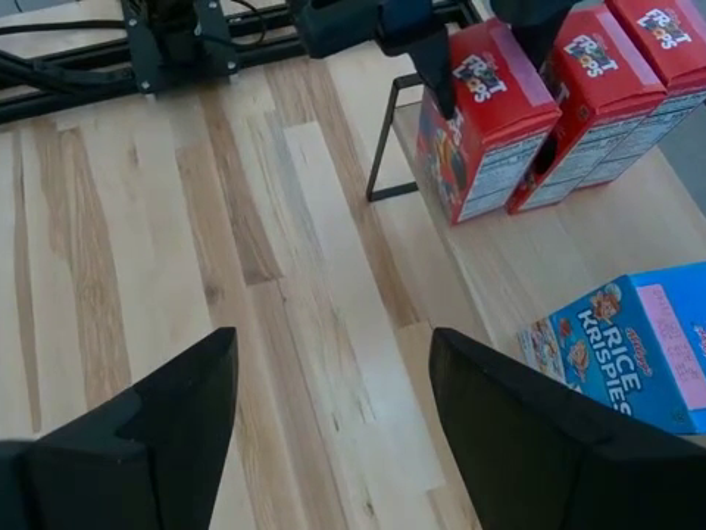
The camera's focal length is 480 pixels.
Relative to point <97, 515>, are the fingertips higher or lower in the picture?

higher

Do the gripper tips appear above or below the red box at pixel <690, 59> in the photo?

below

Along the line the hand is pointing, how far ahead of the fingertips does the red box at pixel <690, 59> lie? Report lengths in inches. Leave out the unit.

7.5

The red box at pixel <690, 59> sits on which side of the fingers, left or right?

right

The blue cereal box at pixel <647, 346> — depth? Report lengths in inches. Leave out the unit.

8.3

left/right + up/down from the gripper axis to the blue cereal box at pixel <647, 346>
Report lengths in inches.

5.9 right, then 2.0 down

